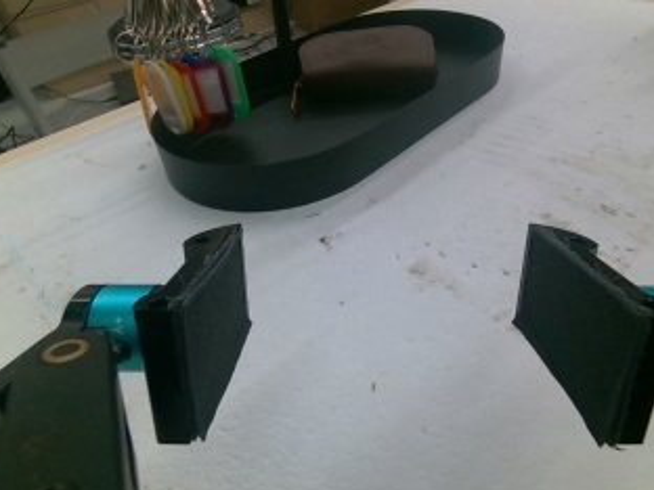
Input: how long the brown pouch @ (x=372, y=63) in real life
Report lengths in inches. Round it.
Output: 4 in
